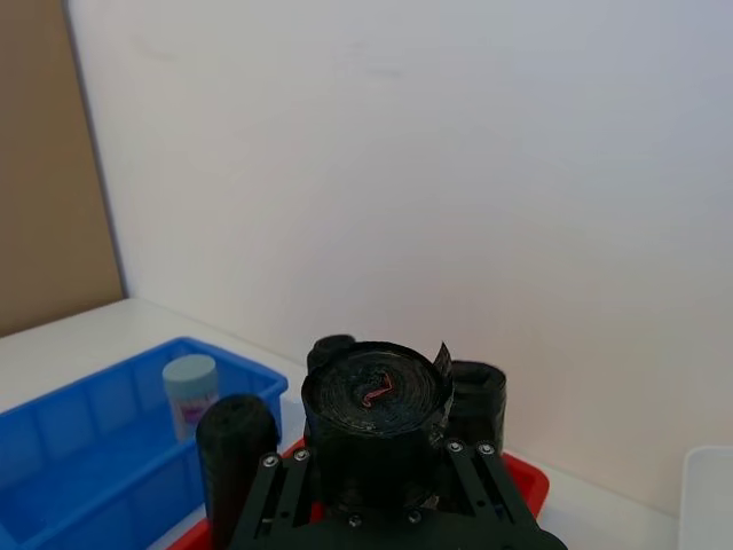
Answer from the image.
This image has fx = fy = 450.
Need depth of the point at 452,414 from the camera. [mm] Maybe 254 mm.
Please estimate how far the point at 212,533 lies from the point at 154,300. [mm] About 658 mm.
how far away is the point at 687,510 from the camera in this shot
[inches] Approximately 10.7 in.
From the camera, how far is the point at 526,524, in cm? Looks like 11.7 cm.
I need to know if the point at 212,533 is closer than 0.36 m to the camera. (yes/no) Yes.
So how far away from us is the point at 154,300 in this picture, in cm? Around 82.5 cm.
